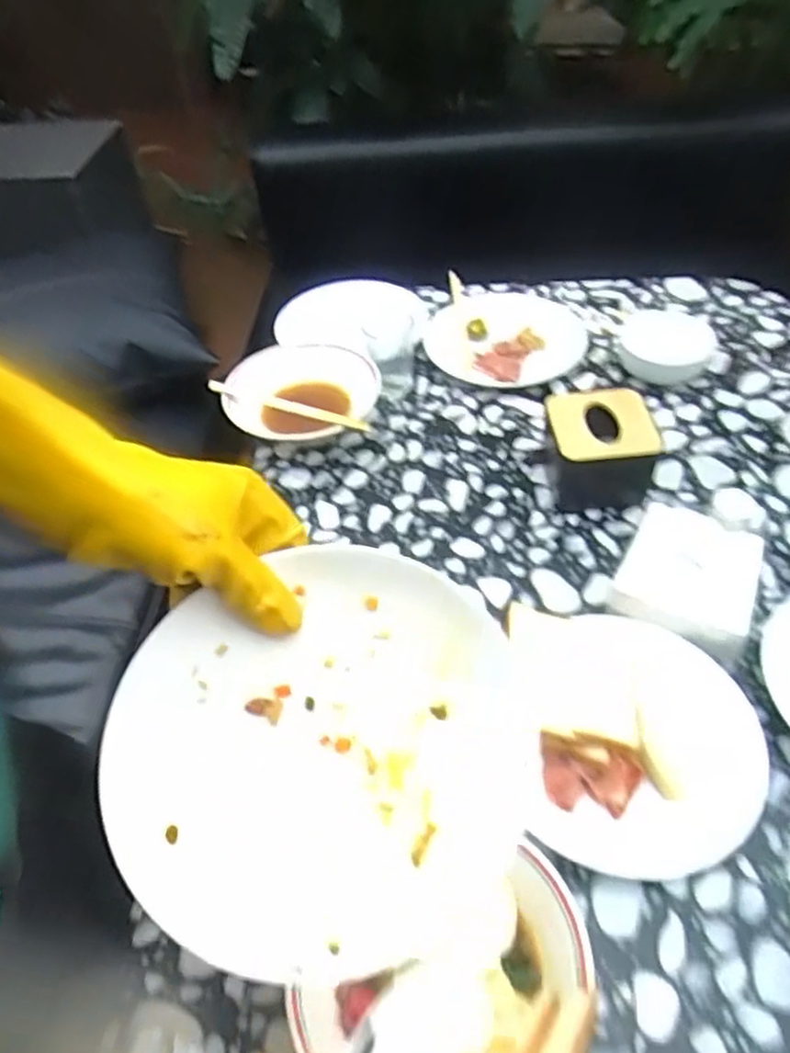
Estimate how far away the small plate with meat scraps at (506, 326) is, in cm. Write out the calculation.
Endpoints: (422, 339), (588, 344)
Physical size: about 23.6 cm
Size in the image = sqrt((588 - 422)^2 + (344 - 339)^2) = 166 px
Focal length: about 720 px
Distance from the camera = focal length * physical size / size in the image = 720 * 23.6 / 166 = 102.4 cm
